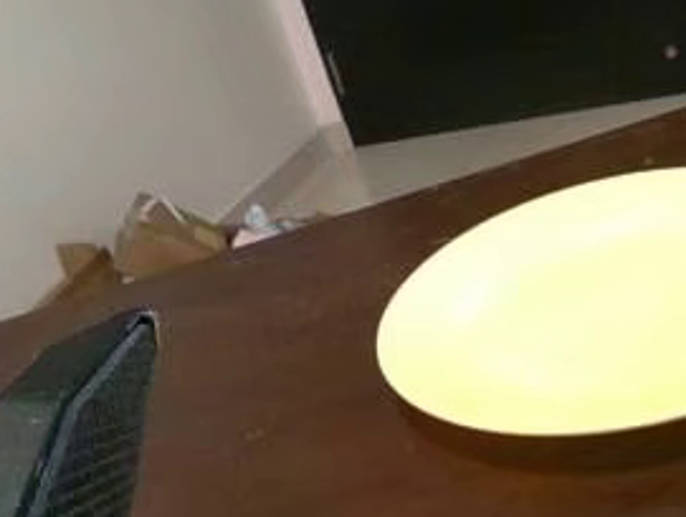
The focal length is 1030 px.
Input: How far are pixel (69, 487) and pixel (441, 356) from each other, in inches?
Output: 13
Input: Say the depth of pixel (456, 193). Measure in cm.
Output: 59
